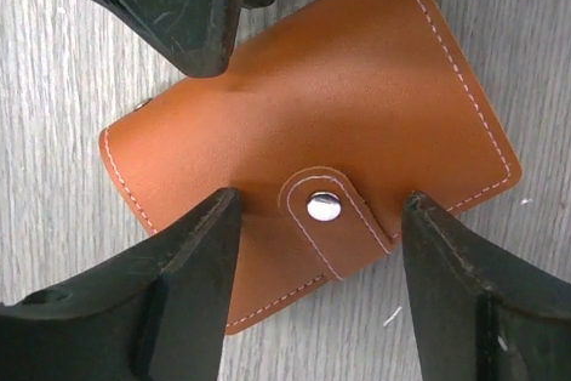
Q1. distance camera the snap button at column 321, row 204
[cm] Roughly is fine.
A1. Around 14 cm.

